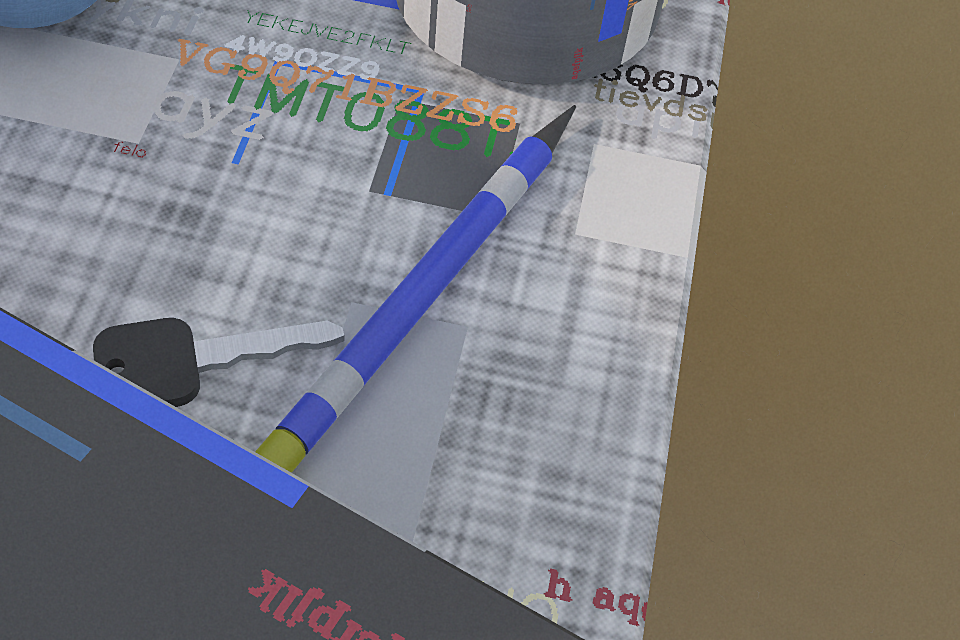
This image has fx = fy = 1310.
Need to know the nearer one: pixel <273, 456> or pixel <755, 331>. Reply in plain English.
Pixel <273, 456> sits closer.
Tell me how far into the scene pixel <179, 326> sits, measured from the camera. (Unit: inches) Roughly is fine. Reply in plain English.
It's 11 inches away.
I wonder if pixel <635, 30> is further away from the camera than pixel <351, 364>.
yes
